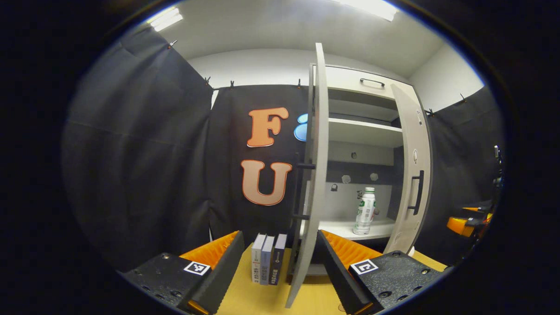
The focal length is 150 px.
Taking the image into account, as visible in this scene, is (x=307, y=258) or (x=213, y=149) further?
(x=213, y=149)

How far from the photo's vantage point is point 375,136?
0.58 metres

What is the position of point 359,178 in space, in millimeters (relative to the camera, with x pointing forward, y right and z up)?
(712, 430, -128)

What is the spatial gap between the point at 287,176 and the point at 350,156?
1.301 feet

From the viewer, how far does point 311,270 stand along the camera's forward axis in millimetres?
431

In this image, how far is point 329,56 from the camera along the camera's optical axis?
1281 mm

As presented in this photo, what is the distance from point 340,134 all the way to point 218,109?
3.008 ft

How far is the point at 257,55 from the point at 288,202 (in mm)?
1656

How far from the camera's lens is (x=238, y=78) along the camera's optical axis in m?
1.16

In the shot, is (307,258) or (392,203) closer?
(307,258)

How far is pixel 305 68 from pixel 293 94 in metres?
0.43

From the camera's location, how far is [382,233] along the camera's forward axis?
1.332 feet

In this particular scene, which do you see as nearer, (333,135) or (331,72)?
(331,72)

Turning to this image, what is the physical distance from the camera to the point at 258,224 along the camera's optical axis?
0.89 meters

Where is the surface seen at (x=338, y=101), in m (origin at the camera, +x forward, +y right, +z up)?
(0.631, 0.283, 0.310)

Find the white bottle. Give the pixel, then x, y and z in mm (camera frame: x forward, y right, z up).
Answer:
[364,211], at (444, 307, -220)

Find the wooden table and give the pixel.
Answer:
(263, 303)

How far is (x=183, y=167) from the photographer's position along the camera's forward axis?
28.50 inches

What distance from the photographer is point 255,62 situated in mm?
1219
